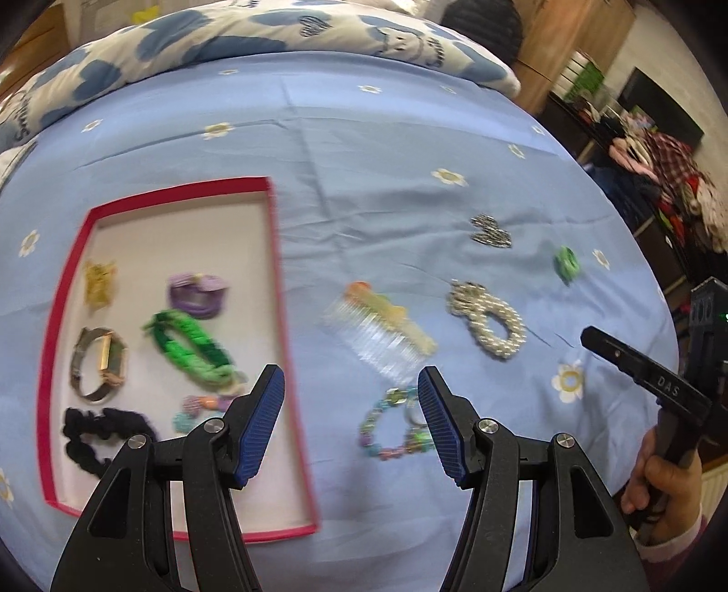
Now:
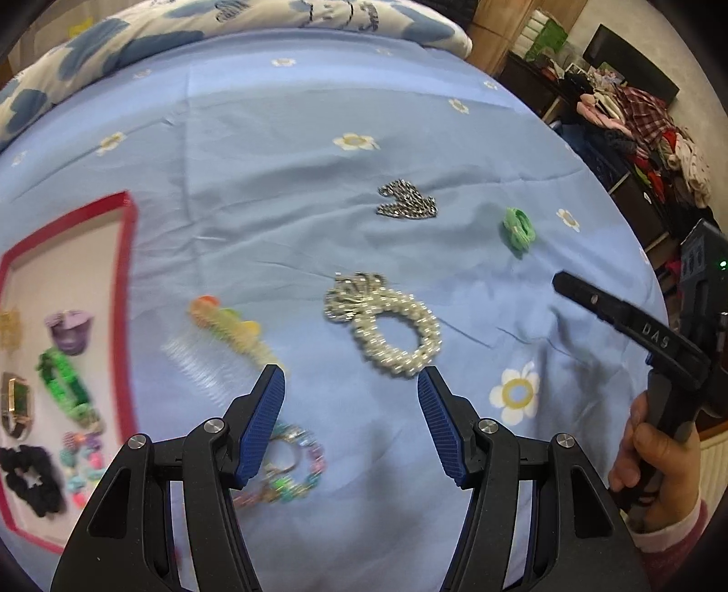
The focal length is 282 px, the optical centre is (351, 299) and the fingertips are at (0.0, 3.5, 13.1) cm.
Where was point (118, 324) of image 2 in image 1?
[278, 295]
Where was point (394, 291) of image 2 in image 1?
[494, 297]
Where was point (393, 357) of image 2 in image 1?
[497, 343]
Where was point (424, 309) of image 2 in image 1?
[514, 313]
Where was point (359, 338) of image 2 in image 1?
[473, 327]
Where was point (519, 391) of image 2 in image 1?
[571, 379]
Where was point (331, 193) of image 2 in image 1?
[438, 217]
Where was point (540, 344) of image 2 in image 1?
[583, 350]
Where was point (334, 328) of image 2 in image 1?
[455, 319]
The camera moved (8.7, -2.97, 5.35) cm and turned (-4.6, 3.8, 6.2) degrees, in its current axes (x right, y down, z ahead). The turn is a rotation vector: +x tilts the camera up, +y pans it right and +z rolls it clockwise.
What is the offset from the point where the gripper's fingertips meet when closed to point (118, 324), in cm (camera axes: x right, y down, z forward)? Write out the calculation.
Match in image 1: (278, 295)
Lens distortion: too large to triangulate
Estimated depth ≈ 13.7 cm
Right of the camera ≈ -15.3 cm
Down from the camera ≈ 1.6 cm
From the fingertips = (right, down, depth) − fingertips = (-15.3, 1.6, 13.7) − (0.0, 3.5, 13.1) = (-15.3, -1.9, 0.6) cm
Would closing now pinch that exact spot? no
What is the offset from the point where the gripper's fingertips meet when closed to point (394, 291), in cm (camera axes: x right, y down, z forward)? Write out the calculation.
Match in image 1: (494, 297)
Lens distortion: too large to triangulate
Estimated depth ≈ 19.9 cm
Right of the camera = (x − centre x) × depth ÷ focal length = (394 − 351) × 19.9 ÷ 282 = 3.0 cm
Down from the camera = (y − centre y) × depth ÷ focal length = (291 − 299) × 19.9 ÷ 282 = -0.6 cm
From the fingertips = (right, down, depth) − fingertips = (3.0, -0.6, 19.9) − (0.0, 3.5, 13.1) = (3.0, -4.1, 6.8) cm
Would closing now pinch that exact spot? no
